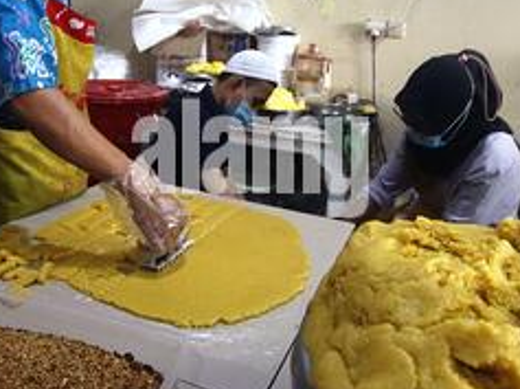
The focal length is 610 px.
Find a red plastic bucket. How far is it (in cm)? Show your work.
Location: (123, 108)
Edges: (93, 121), (167, 91)
Apparent size = sqrt((167 - 93)^2 + (121 - 91)^2) = 80 px
Actual size: about 25.7 cm
Distance = focal length * actual size / apparent size = 610 * 25.7 / 80 = 196.0 cm
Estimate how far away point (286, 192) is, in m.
2.101
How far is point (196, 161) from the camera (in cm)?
180.3
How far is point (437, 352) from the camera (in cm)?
48.2
